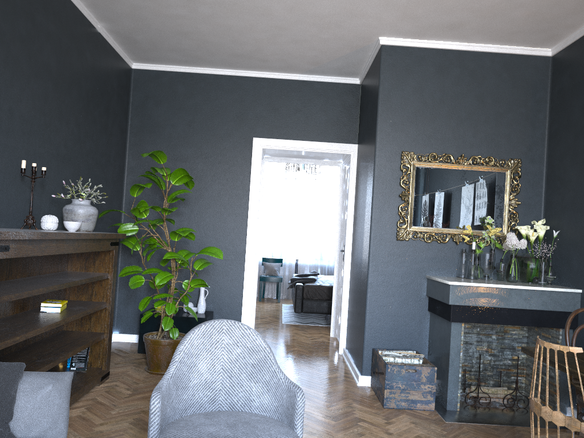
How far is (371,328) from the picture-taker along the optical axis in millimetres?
4349

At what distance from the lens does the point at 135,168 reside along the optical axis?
547 cm

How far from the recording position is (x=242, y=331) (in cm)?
240

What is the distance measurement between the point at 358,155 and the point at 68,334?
3266 millimetres

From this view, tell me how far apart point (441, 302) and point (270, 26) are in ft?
8.84

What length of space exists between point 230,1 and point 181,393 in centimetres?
296

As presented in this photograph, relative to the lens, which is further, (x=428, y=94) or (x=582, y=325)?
(x=428, y=94)

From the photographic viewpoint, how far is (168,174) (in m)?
4.54

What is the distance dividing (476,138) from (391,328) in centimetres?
181

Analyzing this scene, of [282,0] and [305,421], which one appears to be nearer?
[305,421]

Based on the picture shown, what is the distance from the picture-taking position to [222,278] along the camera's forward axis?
5.47m

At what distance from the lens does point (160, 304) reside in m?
4.24

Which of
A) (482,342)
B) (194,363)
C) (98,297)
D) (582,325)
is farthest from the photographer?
(482,342)

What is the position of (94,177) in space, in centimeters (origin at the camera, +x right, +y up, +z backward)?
(-180, 46, -462)

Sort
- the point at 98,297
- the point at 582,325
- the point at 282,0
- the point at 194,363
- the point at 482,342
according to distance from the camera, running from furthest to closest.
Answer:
1. the point at 482,342
2. the point at 98,297
3. the point at 282,0
4. the point at 582,325
5. the point at 194,363

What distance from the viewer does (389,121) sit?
439cm

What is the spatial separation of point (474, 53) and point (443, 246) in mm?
1700

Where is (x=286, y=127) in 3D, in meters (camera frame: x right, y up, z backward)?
(-0.06, 1.09, -5.51)

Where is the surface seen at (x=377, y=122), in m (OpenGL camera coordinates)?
(0.74, 0.91, -4.38)

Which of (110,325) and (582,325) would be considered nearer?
(582,325)

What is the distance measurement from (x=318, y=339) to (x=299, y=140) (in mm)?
2423

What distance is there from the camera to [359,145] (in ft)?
17.7

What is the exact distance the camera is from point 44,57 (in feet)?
11.6
